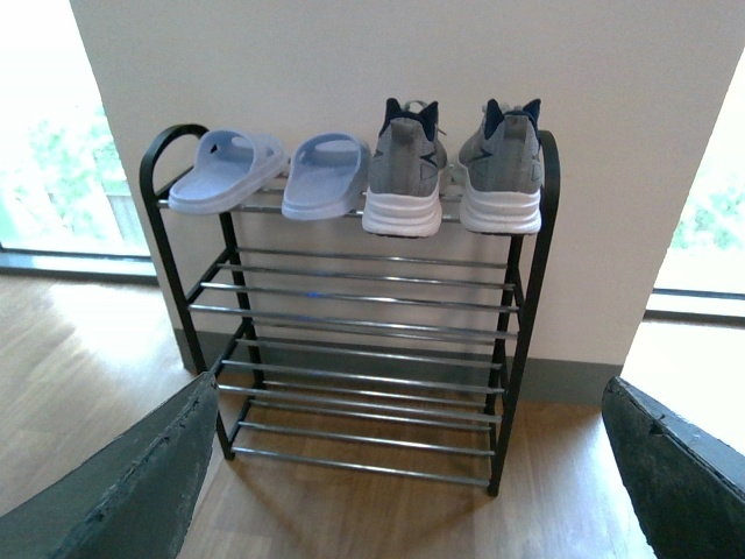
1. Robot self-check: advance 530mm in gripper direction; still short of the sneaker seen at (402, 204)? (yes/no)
No.
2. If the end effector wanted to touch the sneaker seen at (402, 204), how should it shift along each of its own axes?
Right by 22mm / down by 104mm / forward by 397mm.
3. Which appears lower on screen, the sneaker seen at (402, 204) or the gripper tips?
The gripper tips.
